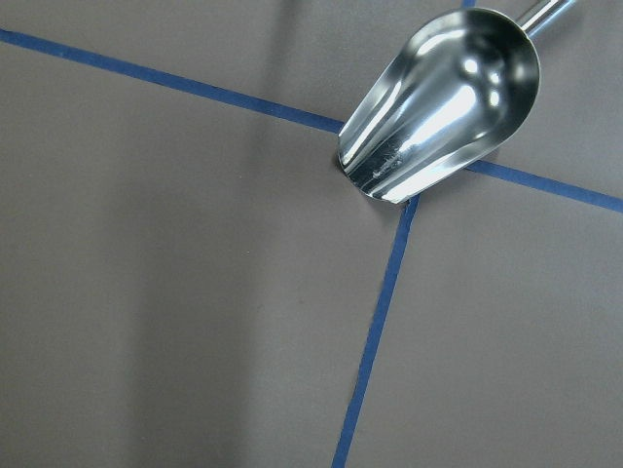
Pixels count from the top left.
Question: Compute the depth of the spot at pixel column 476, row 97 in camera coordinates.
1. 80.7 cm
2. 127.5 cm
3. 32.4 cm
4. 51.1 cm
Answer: 3. 32.4 cm

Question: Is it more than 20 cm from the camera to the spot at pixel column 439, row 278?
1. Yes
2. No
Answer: 1. Yes

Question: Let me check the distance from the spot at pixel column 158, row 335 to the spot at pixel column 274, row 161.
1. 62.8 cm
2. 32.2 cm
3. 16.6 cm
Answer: 3. 16.6 cm

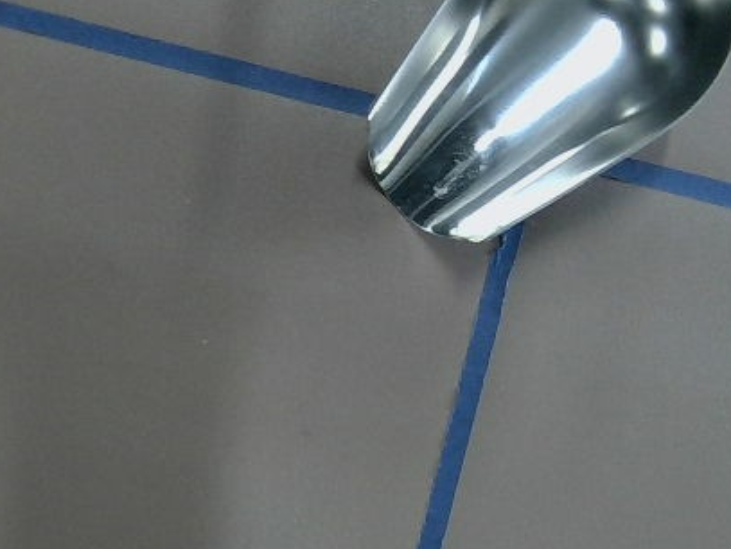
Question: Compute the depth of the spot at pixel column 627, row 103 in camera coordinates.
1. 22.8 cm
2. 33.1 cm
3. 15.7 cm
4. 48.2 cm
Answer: 2. 33.1 cm

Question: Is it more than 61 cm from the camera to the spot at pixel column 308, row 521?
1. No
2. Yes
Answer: 1. No

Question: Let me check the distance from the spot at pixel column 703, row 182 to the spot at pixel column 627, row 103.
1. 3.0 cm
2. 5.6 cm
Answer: 2. 5.6 cm

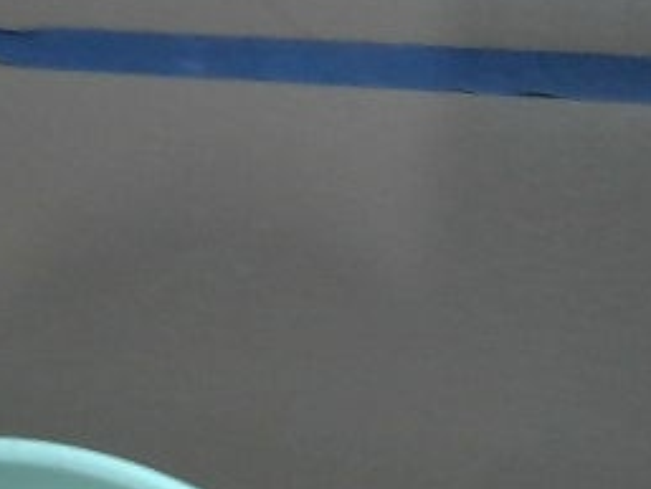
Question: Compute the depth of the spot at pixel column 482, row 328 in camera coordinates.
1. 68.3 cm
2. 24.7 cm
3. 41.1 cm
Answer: 2. 24.7 cm

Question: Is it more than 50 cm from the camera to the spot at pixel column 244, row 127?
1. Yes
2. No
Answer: 2. No

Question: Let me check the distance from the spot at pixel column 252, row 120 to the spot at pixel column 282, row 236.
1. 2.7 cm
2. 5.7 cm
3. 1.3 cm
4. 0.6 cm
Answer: 1. 2.7 cm

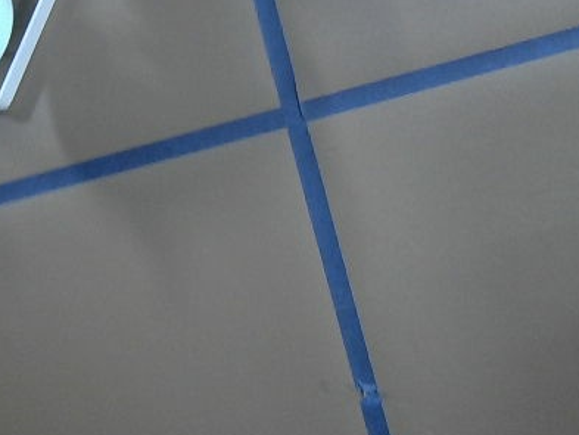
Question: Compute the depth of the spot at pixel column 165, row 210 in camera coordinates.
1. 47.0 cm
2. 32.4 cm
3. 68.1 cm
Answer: 2. 32.4 cm

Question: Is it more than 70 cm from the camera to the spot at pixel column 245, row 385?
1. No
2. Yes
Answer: 1. No

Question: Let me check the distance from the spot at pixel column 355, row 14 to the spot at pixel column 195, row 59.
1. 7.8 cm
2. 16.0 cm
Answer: 1. 7.8 cm

